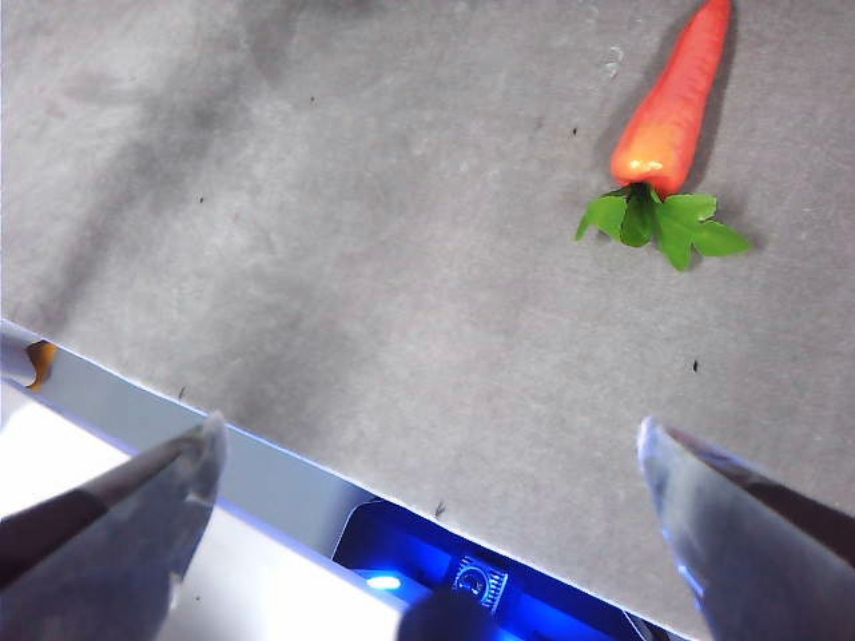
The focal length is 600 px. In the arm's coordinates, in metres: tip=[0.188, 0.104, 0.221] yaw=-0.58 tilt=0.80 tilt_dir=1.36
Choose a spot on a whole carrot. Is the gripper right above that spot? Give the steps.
Whole carrot: at (671, 100)
Going straight down, the gripper lands at: (572, 504)
Error right in the picture ≈ 0.073 m
Error up in the picture ≈ 0.209 m
Picture right, in the arm's axes = (cos(yaw), sin(yaw)) = (cos(-0.58), sin(-0.58)) = (0.836, -0.548)
Picture up, in the arm's axes = (-sin(yaw), cos(yaw)) = (0.548, 0.836)
Move = error right × picture right + error up × picture up = 0.073 × (0.836, -0.548) + 0.209 × (0.548, 0.836) = (0.176, 0.135) m
New position = tip + move = (0.188, 0.104) + (0.176, 0.135) = (0.364, 0.239) m
Length of the move = √(0.176² + 0.135²) = 0.222 m
Lined up (within 0.02 m)? 0.222 ≥ 0.02, so no
